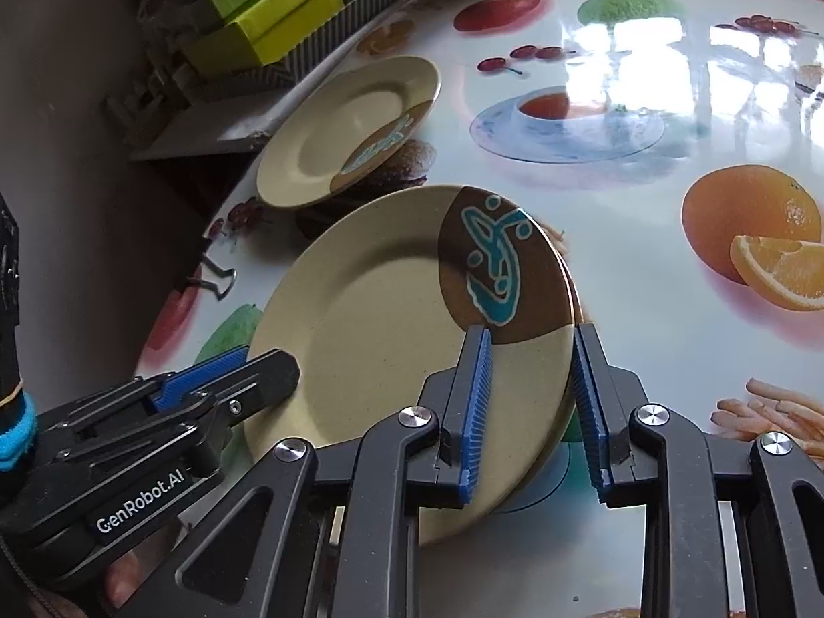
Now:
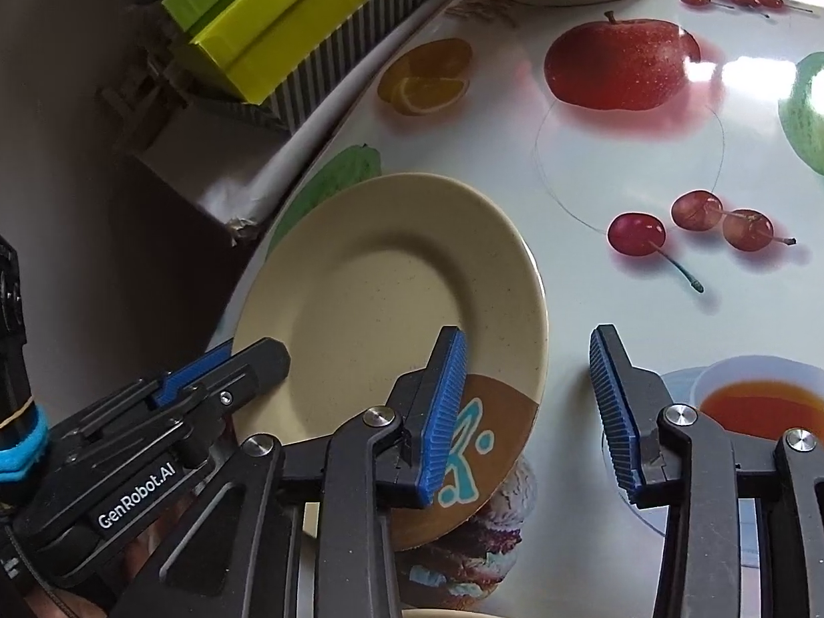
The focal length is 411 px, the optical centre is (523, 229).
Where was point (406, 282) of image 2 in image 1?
[376, 98]
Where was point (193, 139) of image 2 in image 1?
[202, 118]
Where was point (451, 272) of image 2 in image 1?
[399, 85]
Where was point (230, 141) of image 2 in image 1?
[242, 104]
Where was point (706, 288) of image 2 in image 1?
[524, 72]
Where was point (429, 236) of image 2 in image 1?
[389, 77]
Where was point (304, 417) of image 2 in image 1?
[309, 168]
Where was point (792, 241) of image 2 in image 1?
[573, 51]
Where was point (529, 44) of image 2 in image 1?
[447, 14]
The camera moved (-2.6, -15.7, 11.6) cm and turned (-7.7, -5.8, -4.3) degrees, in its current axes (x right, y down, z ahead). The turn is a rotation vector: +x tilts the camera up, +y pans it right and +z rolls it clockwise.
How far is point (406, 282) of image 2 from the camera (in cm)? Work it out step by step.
Match in image 1: (376, 98)
Lens distortion: too large to triangulate
Depth by eye ≈ 14.9 cm
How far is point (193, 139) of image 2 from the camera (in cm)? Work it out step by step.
Match in image 1: (202, 118)
Lens distortion: too large to triangulate
Depth by eye ≈ 36.3 cm
